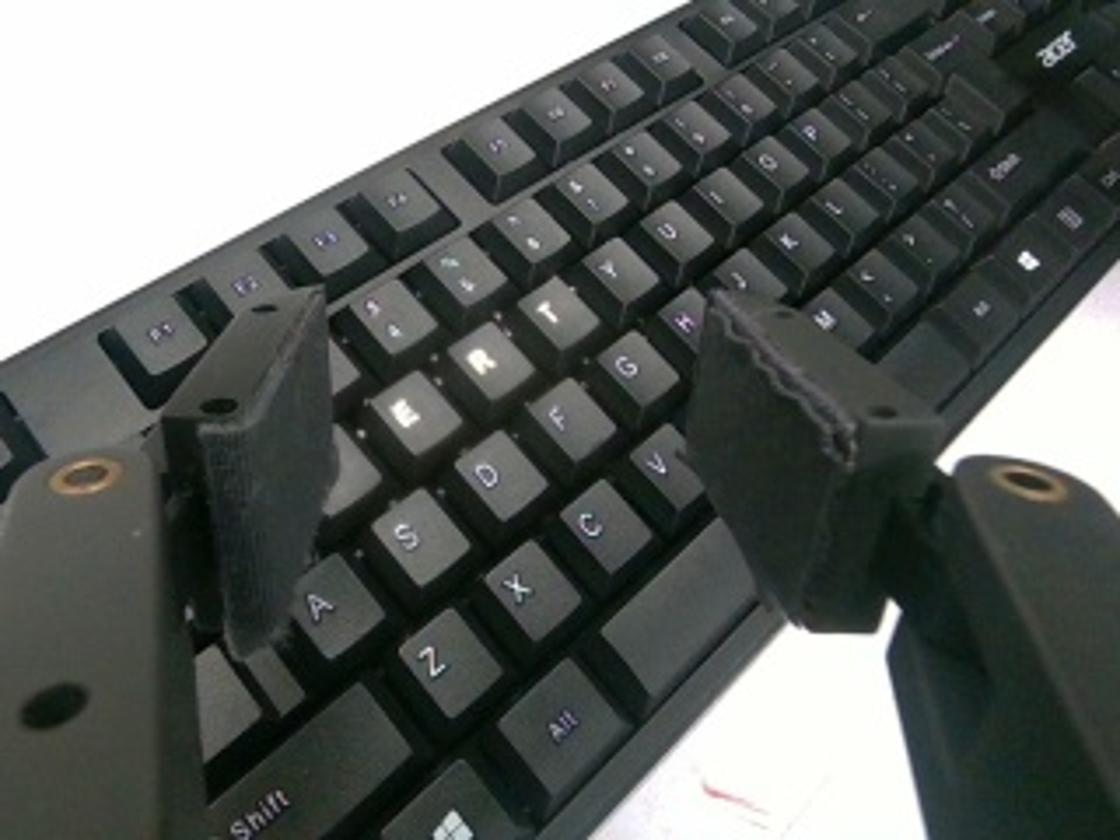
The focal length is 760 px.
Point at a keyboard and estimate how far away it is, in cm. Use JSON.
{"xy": [890, 166], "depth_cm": 19.0}
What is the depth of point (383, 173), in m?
0.168
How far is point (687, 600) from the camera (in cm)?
13.7
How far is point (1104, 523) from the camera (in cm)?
6.3
